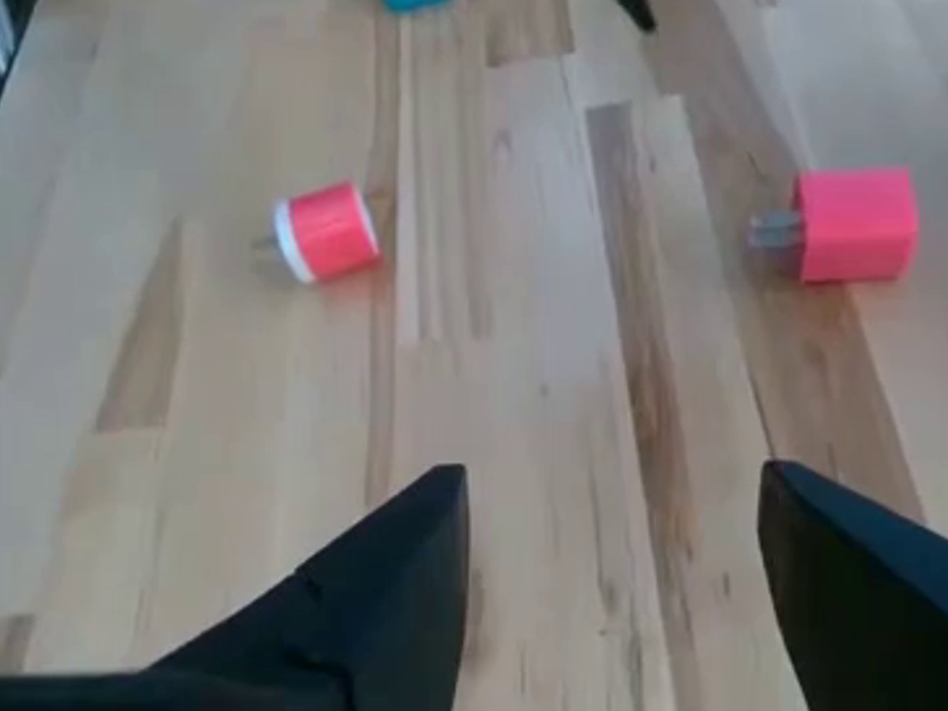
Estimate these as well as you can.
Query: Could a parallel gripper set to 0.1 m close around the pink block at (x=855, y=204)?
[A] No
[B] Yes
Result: B
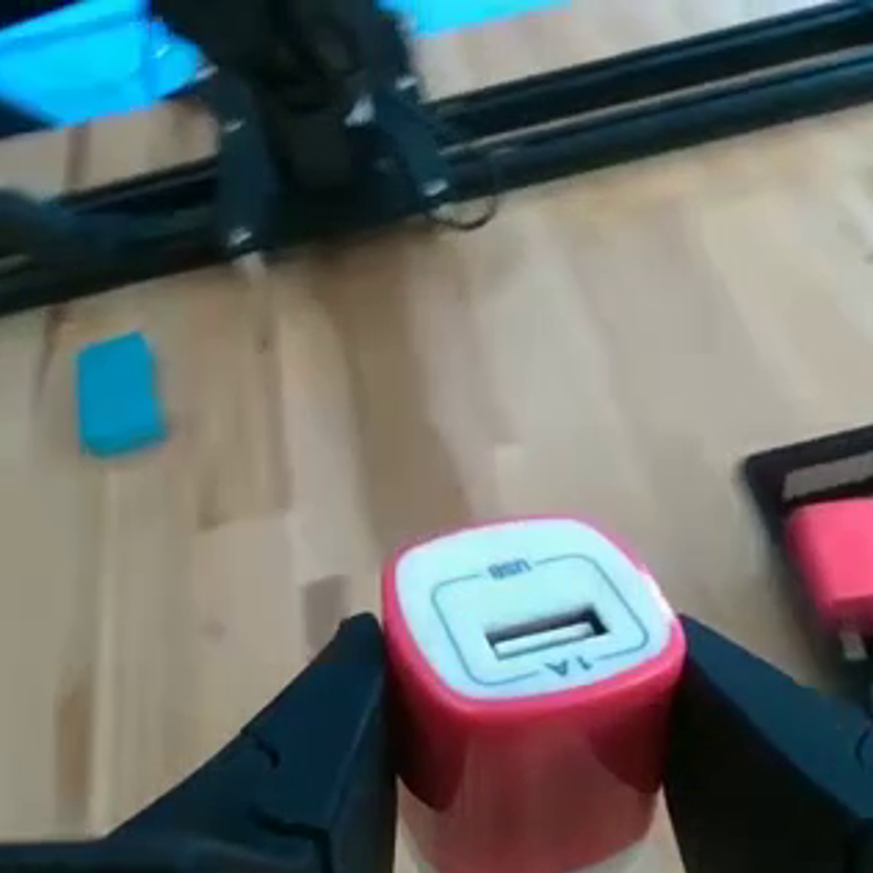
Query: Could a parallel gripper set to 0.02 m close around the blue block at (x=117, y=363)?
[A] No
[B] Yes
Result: A
